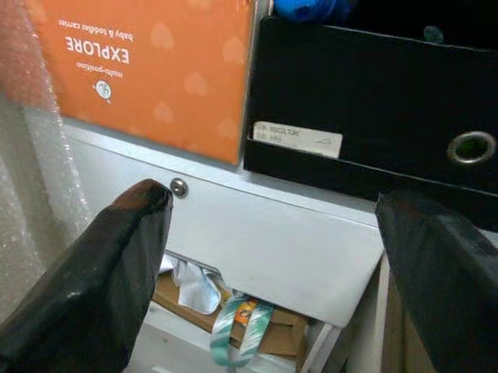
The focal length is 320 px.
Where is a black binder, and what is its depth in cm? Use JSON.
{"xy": [373, 102], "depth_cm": 21.2}
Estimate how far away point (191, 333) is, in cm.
45.7
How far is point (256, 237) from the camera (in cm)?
33.5
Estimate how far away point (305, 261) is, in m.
0.328
